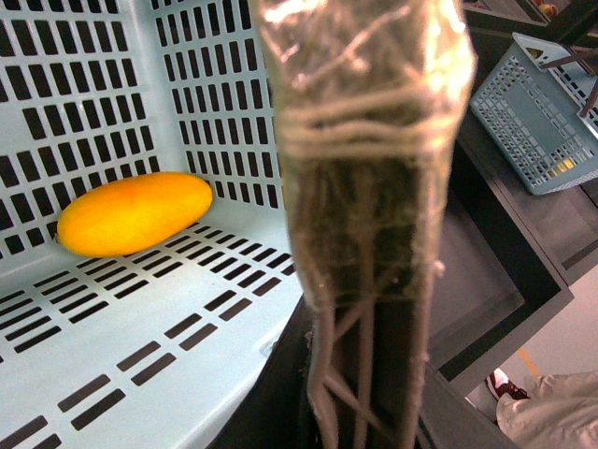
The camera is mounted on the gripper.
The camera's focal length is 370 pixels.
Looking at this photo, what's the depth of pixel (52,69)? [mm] About 263 millimeters.
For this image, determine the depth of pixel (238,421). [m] About 0.061 meters.
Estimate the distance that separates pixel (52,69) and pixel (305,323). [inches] About 11.3 inches.
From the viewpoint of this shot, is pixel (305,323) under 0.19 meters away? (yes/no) Yes.
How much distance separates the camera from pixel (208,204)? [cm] About 33.3 centimeters.
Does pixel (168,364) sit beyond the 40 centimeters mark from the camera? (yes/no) No.
